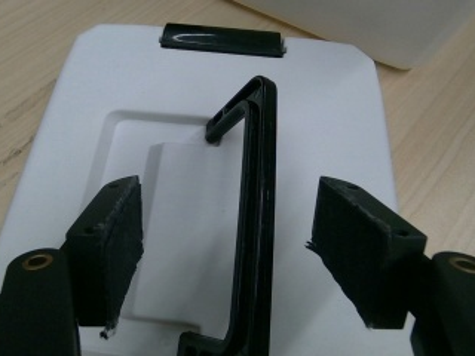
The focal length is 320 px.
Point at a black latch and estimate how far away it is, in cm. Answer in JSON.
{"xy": [223, 39], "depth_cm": 18.1}
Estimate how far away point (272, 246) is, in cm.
9.5
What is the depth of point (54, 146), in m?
0.159
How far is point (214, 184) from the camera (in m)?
0.151
